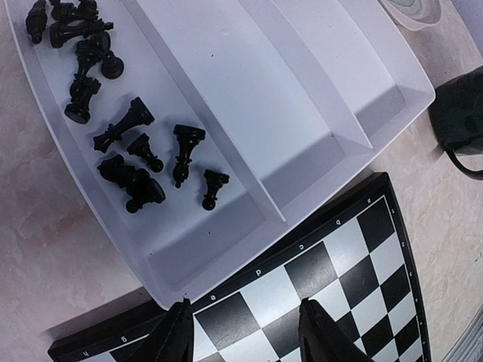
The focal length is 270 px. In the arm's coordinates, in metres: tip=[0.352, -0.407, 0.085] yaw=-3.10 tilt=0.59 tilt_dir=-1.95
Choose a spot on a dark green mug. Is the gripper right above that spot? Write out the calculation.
Dark green mug: pixel (456, 108)
Going straight down, the gripper lands at: (225, 286)
Offset right in the picture ≈ 0.224 m
Offset up in the picture ≈ 0.123 m
Picture right, in the arm's axes = (cos(yaw), sin(yaw)) = (cos(-3.10), sin(-3.10)) = (-0.999, -0.042)
Picture up, in the arm's axes = (-sin(yaw), cos(yaw)) = (0.042, -0.999)
Move = offset right × picture right + offset up × picture up = 0.224 × (-0.999, -0.042) + 0.123 × (0.042, -0.999) = (-0.219, -0.132) m
New position = tip + move = (0.352, -0.407) + (-0.219, -0.132) = (0.133, -0.539) m
Length of the move = √((-0.219)² + (-0.132)²) = 0.256 m
Lined up (within 0.02 m)? 0.256 ≥ 0.02, so no
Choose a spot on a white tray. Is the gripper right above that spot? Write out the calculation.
White tray: pixel (300, 88)
Going straight down, the gripper lands at: (225, 286)
Offset right in the picture ≈ 0.065 m
Offset up in the picture ≈ 0.125 m
Picture right, in the arm's axes = (cos(yaw), sin(yaw)) = (cos(-3.10), sin(-3.10)) = (-0.999, -0.042)
Picture up, in the arm's axes = (-sin(yaw), cos(yaw)) = (0.042, -0.999)
Move = offset right × picture right + offset up × picture up = 0.065 × (-0.999, -0.042) + 0.125 × (0.042, -0.999) = (-0.060, -0.128) m
New position = tip + move = (0.352, -0.407) + (-0.060, -0.128) = (0.292, -0.535) m
Length of the move = √((-0.060)² + (-0.128)²) = 0.141 m
Lined up (within 0.02 m)? 0.141 ≥ 0.02, so no
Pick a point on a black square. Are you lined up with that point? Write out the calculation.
Black square: pixel (229, 320)
Going straight down, the gripper lands at: (225, 286)
Offset right in the picture ≈ 0.006 m
Offset up in the picture ≈ -0.030 m
Picture right, in the arm's axes = (cos(yaw), sin(yaw)) = (cos(-3.10), sin(-3.10)) = (-0.999, -0.042)
Picture up, in the arm's axes = (-sin(yaw), cos(yaw)) = (0.042, -0.999)
Move = offset right × picture right + offset up × picture up = 0.006 × (-0.999, -0.042) + (-0.030) × (0.042, -0.999) = (-0.007, 0.030) m
New position = tip + move = (0.352, -0.407) + (-0.007, 0.030) = (0.345, -0.377) m
Length of the move = √((-0.007)² + 0.030²) = 0.031 m
Lined up (within 0.02 m)? 0.031 ≥ 0.02, so no
